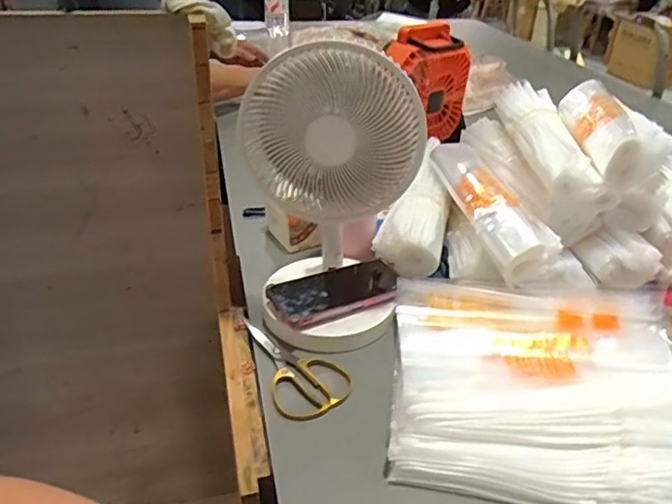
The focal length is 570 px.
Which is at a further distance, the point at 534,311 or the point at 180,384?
the point at 180,384

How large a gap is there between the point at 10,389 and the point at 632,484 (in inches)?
29.47

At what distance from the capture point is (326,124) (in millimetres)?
602

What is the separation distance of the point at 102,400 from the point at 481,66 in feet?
4.432

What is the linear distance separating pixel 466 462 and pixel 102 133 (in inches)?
20.05

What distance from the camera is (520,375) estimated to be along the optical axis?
60.2 cm

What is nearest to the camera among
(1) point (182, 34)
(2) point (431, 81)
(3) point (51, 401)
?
(1) point (182, 34)

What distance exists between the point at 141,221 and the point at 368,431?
36.3cm

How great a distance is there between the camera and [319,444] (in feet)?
1.971

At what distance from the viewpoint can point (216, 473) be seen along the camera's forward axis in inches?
37.13

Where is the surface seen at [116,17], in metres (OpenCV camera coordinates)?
(-0.224, -0.239, 0.586)

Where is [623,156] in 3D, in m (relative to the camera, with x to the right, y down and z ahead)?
(0.329, -0.110, 0.649)

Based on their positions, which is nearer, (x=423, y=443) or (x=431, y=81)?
(x=423, y=443)

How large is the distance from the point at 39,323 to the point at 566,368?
2.094 feet

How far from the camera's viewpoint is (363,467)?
597mm

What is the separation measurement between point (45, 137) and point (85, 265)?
0.162 metres

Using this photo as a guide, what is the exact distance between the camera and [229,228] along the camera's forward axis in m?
0.879

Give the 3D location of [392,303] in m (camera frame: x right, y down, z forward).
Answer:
(0.070, 0.063, 0.703)

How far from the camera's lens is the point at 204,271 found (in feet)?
2.433

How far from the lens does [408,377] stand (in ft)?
1.911

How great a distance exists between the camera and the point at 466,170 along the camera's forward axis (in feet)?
2.654

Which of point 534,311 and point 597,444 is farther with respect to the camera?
point 534,311

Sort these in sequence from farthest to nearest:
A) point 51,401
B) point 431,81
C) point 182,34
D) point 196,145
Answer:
1. point 431,81
2. point 51,401
3. point 196,145
4. point 182,34
